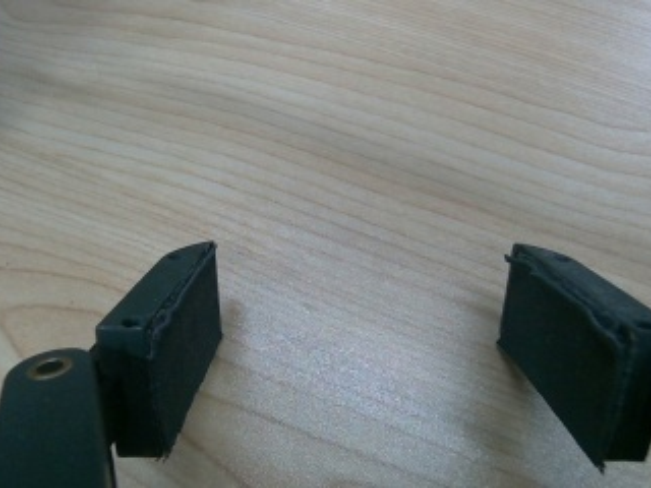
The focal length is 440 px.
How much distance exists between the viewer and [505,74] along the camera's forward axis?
0.489 feet

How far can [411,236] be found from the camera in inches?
4.65

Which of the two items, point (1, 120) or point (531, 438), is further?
point (1, 120)

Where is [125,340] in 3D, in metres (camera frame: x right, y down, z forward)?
(-0.028, 0.013, 0.061)

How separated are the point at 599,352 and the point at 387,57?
122 mm

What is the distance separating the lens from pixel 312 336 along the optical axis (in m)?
0.105

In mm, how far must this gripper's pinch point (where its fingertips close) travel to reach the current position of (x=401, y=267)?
11

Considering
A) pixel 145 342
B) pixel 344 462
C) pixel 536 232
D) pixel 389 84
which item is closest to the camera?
pixel 145 342

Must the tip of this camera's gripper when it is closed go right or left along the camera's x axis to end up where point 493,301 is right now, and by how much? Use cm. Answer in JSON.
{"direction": "right", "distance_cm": 3.3}

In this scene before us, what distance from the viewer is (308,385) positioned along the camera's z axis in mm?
99

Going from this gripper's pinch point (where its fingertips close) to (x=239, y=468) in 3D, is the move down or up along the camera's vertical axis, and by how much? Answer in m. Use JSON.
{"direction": "down", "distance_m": 0.040}

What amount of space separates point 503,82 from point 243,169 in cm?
9.1

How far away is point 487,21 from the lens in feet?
0.537

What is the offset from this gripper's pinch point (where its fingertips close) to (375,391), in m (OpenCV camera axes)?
(0.003, 0.026, -0.014)

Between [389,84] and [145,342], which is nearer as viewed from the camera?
[145,342]

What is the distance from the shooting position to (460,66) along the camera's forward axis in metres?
0.152

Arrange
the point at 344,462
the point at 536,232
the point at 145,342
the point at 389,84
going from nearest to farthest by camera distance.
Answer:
the point at 145,342 < the point at 344,462 < the point at 536,232 < the point at 389,84

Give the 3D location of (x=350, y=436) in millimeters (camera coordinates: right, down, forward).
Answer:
(5, 41, 94)

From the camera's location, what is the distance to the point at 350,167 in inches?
5.10

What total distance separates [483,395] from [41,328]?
0.104 m

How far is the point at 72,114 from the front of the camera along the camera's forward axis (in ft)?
0.462

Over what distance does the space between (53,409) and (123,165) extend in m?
0.093

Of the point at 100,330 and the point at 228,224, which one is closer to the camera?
the point at 100,330

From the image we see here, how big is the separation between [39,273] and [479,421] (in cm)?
11.2

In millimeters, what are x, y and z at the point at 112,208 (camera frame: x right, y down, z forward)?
(-59, -10, 123)

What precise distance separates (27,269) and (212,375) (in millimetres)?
58

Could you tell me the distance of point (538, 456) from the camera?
0.092 metres
